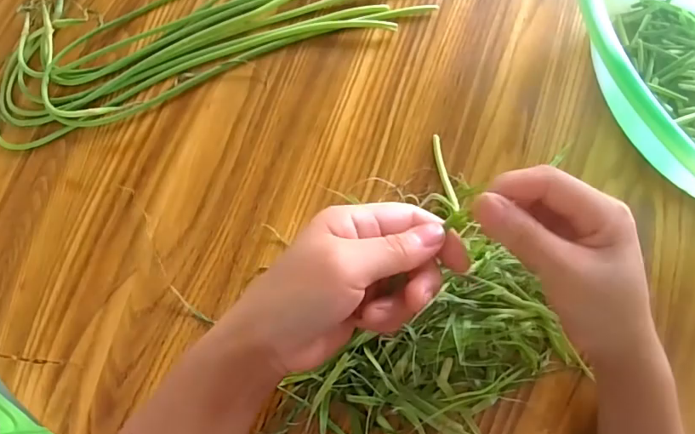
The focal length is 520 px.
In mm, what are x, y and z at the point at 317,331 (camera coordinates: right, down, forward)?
(-14, 53, 239)

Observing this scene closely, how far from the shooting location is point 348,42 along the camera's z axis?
1.360 ft

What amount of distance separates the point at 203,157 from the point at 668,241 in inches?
14.39

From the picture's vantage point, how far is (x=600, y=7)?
315 mm

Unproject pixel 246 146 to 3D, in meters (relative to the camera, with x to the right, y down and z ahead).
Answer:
(-0.075, -0.054, 0.385)

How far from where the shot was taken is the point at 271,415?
32.2cm

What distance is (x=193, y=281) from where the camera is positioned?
0.35 meters

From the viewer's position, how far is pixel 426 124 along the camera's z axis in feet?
1.27

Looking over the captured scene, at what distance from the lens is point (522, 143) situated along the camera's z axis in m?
0.38

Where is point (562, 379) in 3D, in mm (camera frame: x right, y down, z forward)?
(149, 107, 325)

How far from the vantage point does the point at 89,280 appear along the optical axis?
1.172 feet

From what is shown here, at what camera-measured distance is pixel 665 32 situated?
395mm

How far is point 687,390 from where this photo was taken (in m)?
0.32
